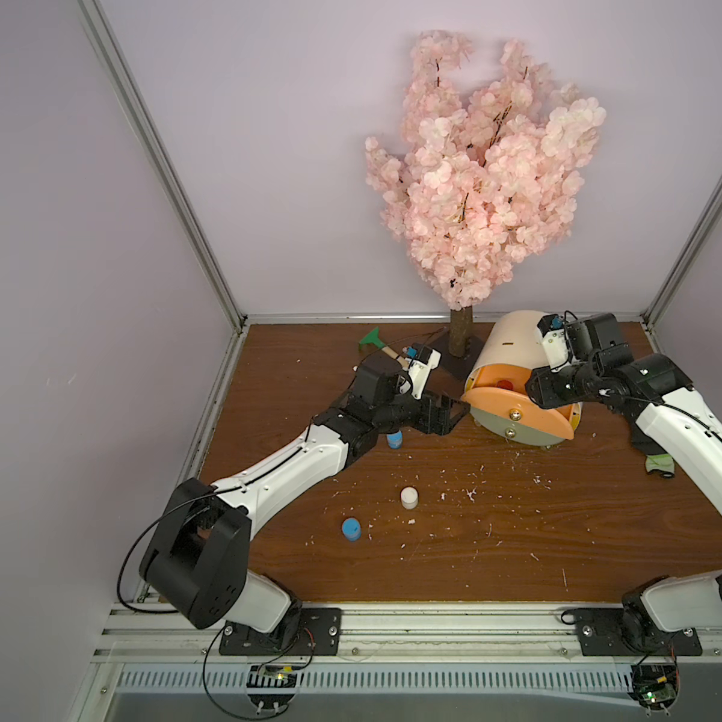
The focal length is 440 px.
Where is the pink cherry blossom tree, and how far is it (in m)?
(480, 182), 0.641 m
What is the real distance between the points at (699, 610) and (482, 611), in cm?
36.2
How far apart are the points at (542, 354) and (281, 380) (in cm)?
67.8
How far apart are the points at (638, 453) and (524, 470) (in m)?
0.26
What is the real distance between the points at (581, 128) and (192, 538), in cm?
72.0
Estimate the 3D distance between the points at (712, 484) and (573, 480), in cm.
48.3
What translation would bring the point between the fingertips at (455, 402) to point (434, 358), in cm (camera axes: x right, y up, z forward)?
-4.3, 8.2, -6.6
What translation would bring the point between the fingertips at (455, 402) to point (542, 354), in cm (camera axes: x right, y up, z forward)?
13.2, 8.9, -10.5
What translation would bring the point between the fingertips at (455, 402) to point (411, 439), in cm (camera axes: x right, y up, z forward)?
-8.6, -10.1, 16.5
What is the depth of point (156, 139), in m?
0.87
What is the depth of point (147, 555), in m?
0.45
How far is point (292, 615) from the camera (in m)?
0.66
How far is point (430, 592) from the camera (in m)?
0.80
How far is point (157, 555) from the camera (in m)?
0.46
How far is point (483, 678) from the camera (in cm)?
71.1
